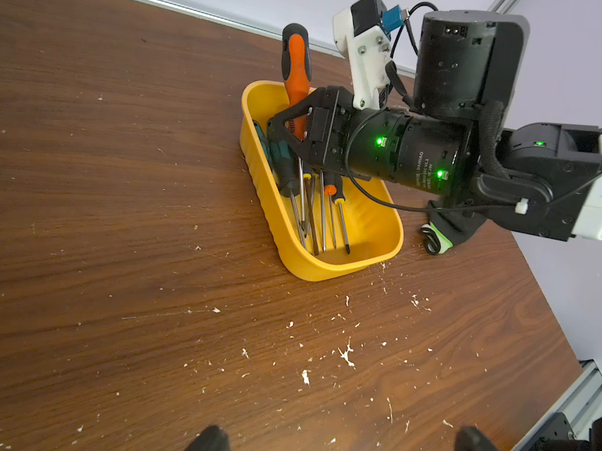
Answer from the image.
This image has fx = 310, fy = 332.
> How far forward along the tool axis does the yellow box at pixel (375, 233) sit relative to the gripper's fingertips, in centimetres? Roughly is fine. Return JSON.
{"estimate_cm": 34}
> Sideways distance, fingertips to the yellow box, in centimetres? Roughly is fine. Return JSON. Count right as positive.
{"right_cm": 5}
